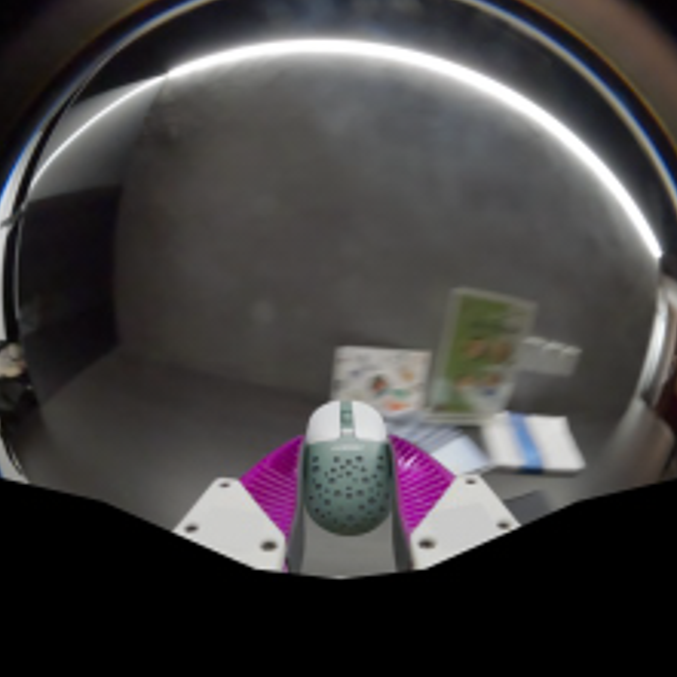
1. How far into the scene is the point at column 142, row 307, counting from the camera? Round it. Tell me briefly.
About 60 cm from the camera.
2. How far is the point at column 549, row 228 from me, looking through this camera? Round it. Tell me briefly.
Looks like 49 cm.
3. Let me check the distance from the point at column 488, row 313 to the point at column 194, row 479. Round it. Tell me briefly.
That's roughly 63 cm.
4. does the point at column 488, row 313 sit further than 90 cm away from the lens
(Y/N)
N
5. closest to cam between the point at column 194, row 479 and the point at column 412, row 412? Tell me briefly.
The point at column 194, row 479, it seems.
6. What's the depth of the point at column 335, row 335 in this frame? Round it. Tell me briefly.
About 60 cm.
